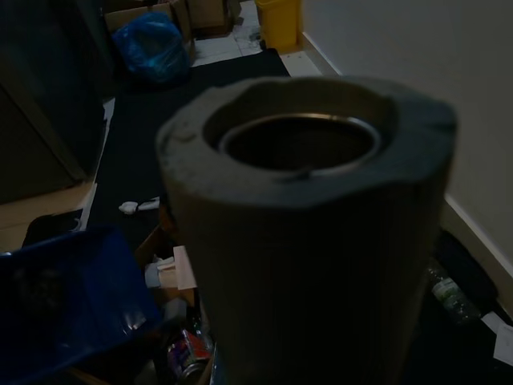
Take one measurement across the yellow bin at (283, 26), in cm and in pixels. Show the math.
Actual size ≈ 17.1 cm
Opposite edges: (261, 26), (298, 26)
Size in pixels = 298 − 261 = 37 px
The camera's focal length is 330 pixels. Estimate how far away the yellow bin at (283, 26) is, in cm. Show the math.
Distance from the camera = focal length × actual size ÷ size in pixels = 330 × 17.1 ÷ 37 = 152.5 cm
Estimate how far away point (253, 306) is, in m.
0.064
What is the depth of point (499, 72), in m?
0.550
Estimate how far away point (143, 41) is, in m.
1.380
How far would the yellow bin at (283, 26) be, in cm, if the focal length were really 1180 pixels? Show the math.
Distance from the camera = focal length × actual size ÷ size in pixels = 1180 × 17.1 ÷ 37 = 545.4 cm
